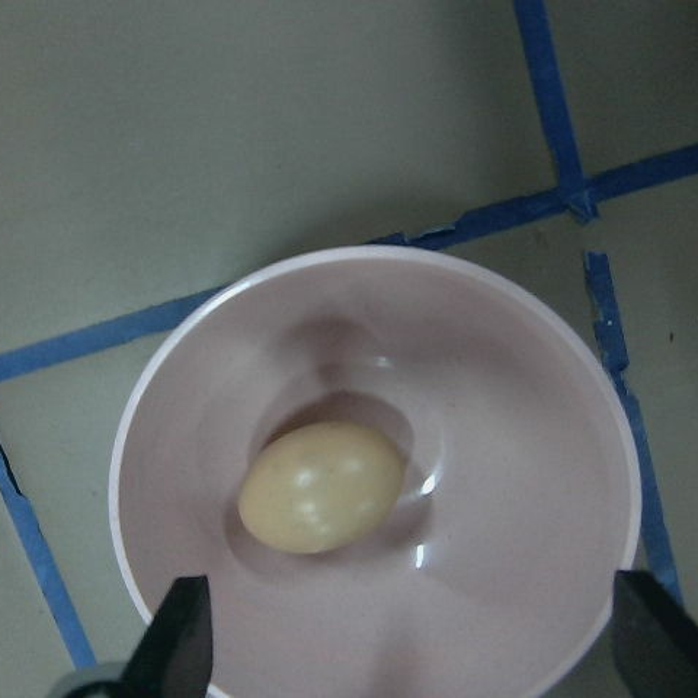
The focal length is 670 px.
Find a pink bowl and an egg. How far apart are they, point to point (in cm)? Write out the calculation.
Pink bowl: pixel (477, 595), depth ≈ 22.8 cm
Egg: pixel (323, 486), depth ≈ 22.3 cm
Gap across the image ≈ 6.4 cm
Depth gap = 22.8 − 22.3 = 0.5 cm
Distance = √(gap across the image² + depth gap²) = √(6.4² + 0.5²) = 6.4 cm
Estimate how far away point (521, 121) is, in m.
0.232
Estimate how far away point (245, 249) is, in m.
0.243
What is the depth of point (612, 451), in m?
0.186
